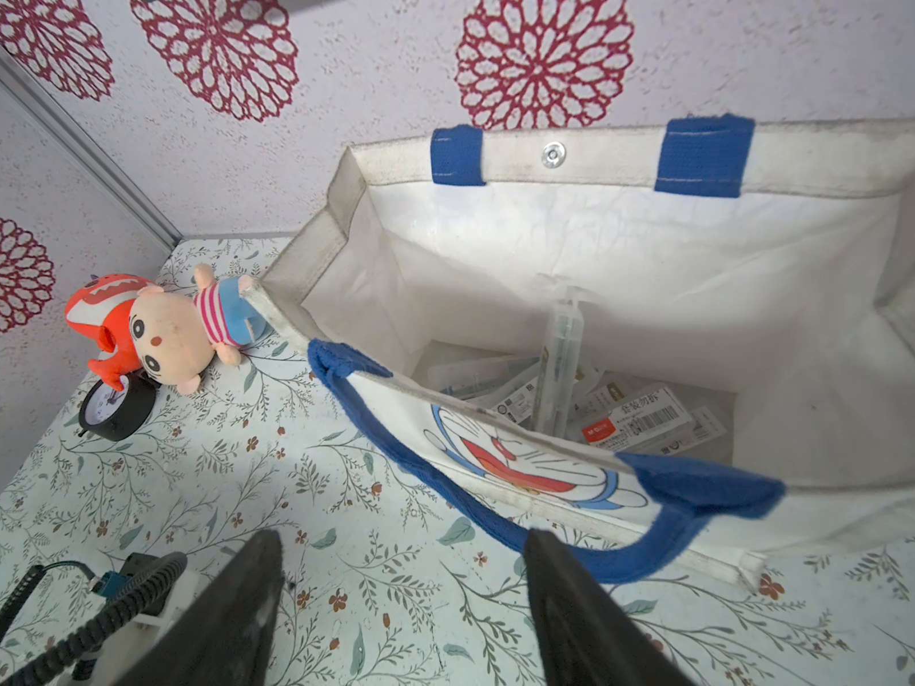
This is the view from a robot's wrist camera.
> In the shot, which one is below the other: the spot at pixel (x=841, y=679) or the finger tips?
The spot at pixel (x=841, y=679)
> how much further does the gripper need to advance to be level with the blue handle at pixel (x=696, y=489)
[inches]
1.1 inches
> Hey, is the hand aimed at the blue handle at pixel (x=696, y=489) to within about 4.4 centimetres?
No
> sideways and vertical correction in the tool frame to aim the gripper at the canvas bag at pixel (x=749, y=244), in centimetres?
18.2 centimetres right; 3.7 centimetres up
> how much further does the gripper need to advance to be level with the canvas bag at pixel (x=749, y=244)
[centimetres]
14.2 centimetres
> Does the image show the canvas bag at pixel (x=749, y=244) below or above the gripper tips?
Above
